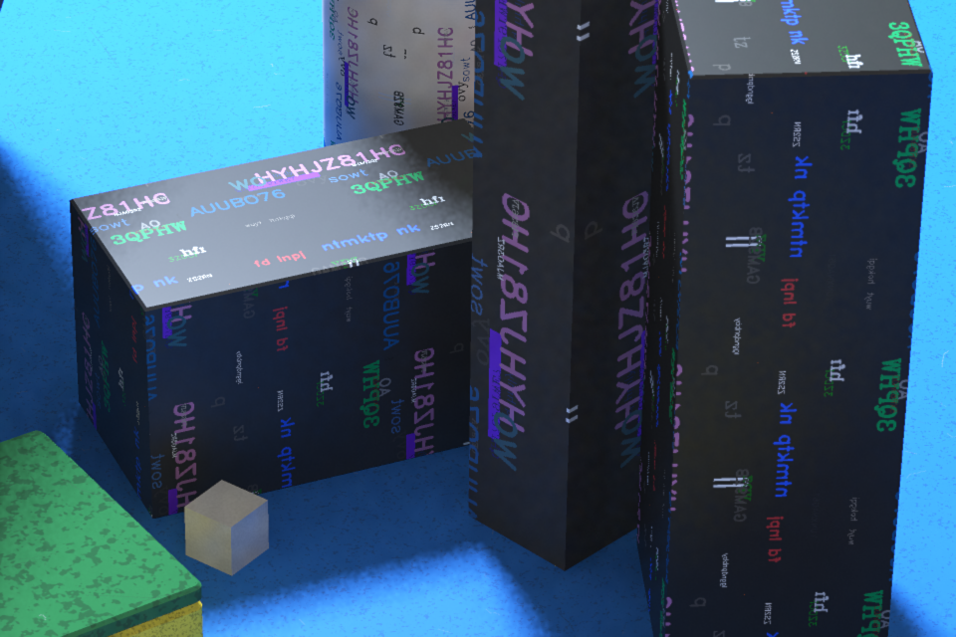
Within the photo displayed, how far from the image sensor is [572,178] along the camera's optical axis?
1171 mm

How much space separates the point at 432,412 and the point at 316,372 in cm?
4.5

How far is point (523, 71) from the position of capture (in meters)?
1.168

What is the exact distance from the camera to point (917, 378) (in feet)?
4.371

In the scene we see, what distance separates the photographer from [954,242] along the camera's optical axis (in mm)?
1402

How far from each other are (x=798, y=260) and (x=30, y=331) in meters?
0.323

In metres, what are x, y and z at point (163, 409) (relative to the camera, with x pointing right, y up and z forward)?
(-0.092, -0.027, 1.243)

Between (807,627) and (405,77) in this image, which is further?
(405,77)

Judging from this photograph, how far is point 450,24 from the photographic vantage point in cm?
131.4

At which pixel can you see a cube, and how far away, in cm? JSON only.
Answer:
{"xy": [226, 528], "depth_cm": 123.1}

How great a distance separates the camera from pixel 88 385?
1.299 meters

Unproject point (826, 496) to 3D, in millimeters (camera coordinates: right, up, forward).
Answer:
(96, -49, 1163)

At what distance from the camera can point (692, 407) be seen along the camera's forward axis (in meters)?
1.144

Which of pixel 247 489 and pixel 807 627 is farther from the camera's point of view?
pixel 247 489

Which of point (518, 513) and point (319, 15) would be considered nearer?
point (518, 513)

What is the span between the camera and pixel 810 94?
1.094m

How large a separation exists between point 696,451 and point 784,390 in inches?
1.18

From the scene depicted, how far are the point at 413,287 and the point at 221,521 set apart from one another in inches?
3.61
